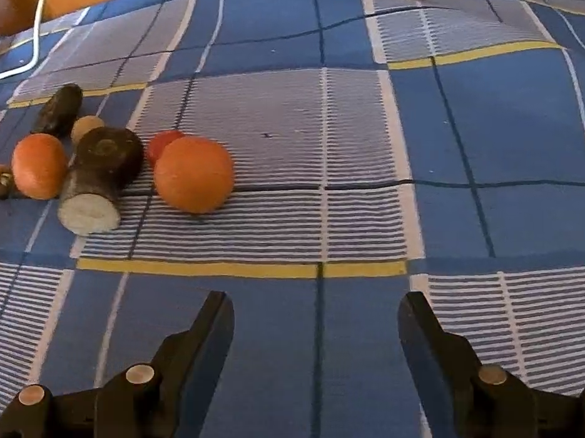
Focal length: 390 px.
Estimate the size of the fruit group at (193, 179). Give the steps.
True size ≈ 3.5 cm
Endpoints: (184, 211), (205, 138)
Apparent size = √((205 - 184)² + (211 - 138)²) = 76 px
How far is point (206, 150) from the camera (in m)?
0.169
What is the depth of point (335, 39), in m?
0.271
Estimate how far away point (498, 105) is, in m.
0.219
